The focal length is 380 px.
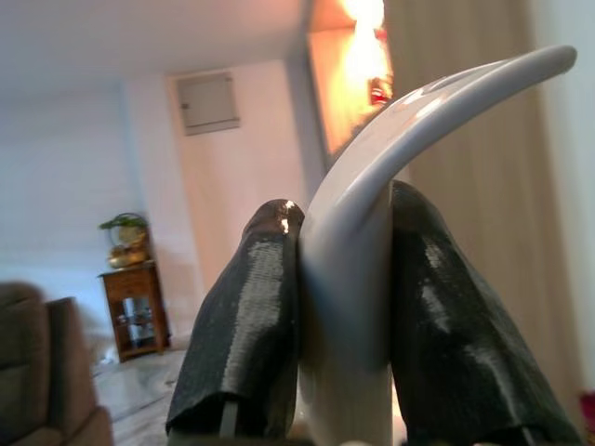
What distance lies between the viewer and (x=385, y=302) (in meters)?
0.070

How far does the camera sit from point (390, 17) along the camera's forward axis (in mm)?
1055

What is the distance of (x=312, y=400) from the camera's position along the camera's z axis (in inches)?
3.07

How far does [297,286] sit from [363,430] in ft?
0.132

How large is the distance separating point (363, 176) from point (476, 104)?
0.021 m

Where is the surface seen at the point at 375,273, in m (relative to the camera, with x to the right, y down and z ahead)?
(0.014, 0.010, 0.067)

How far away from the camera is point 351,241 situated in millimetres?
64

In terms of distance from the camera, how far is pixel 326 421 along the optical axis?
8.0 centimetres

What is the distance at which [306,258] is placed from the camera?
6.8cm

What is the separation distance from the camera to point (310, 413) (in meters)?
0.079

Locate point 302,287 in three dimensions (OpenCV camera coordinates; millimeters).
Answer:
(1, 13, 69)

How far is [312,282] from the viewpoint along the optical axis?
0.068 meters

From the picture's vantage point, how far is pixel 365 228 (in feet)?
0.210

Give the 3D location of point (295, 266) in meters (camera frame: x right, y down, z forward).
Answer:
(0.000, 0.009, 0.068)
